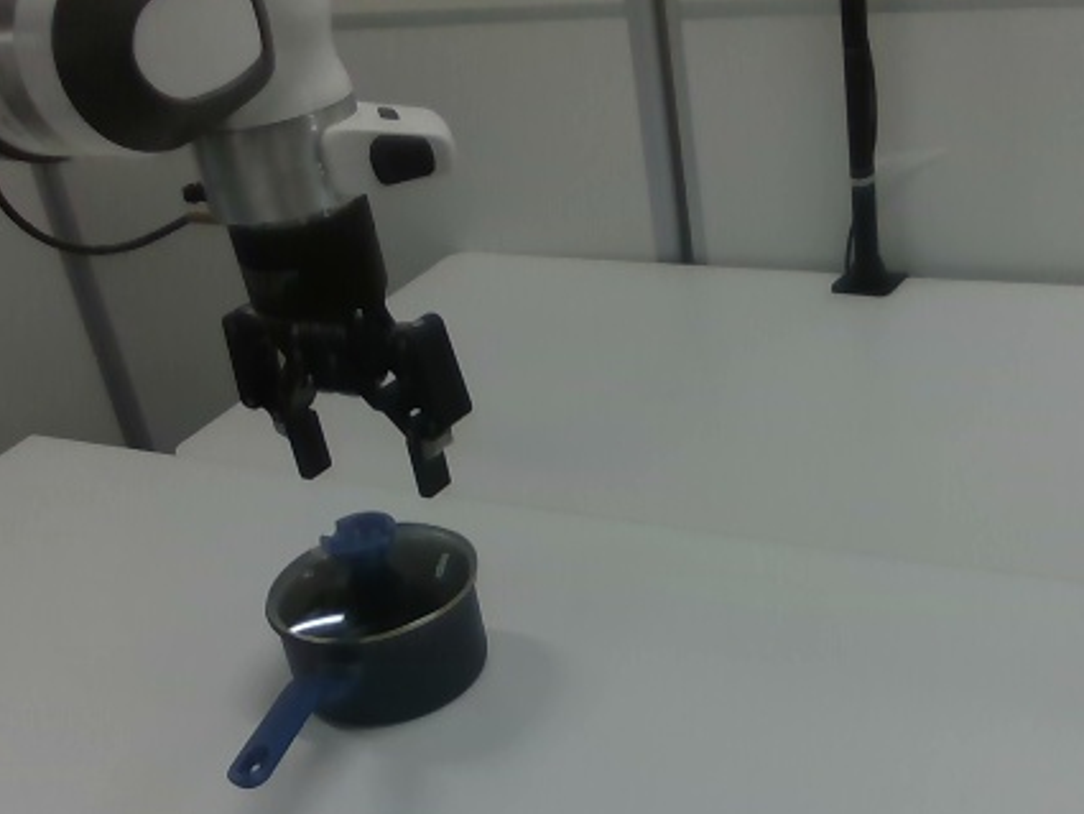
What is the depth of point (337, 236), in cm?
80.0
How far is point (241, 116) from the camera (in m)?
0.752
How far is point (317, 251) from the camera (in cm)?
79.8
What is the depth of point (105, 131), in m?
0.679
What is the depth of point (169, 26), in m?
0.673
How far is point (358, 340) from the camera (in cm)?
83.5
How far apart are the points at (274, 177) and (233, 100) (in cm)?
5.6
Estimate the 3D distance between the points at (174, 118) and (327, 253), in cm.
12.5
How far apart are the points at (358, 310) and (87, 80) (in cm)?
19.4
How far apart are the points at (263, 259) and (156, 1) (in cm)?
15.9
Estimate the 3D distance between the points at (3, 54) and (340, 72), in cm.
16.9
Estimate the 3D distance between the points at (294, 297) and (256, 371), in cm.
9.8
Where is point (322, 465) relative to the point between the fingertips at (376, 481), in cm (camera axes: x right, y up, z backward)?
-3.6, 1.1, -2.2
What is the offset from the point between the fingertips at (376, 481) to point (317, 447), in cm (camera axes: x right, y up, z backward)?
-3.8, 2.1, -1.6
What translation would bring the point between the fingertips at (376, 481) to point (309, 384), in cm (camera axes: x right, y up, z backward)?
-3.2, 5.2, 3.2
